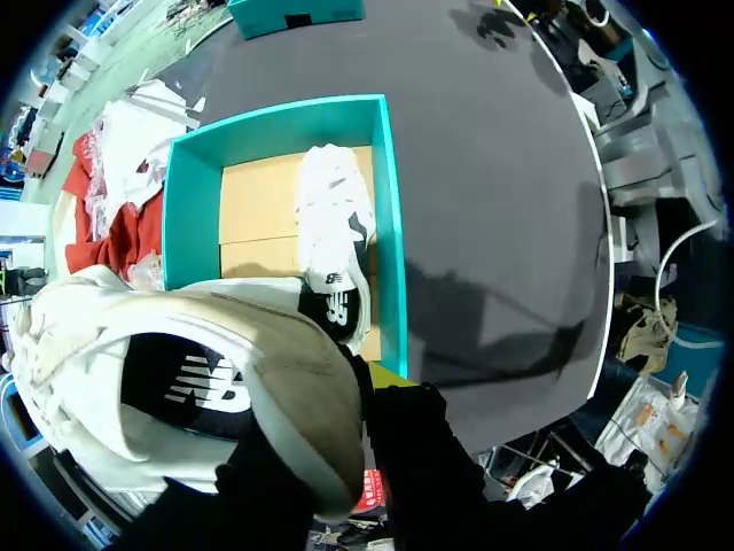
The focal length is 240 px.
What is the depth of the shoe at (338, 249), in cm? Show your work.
Real span: about 8.5 cm
Edges: (300, 252), (367, 247)
Apparent span = sqrt((367 - 300)^2 + (252 - 247)^2) = 67 px
Depth = focal length * real span / apparent span = 240 * 8.5 / 67 = 30.4 cm
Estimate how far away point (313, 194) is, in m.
0.284
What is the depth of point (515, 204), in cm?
36.8
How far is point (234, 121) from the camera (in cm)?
23.2
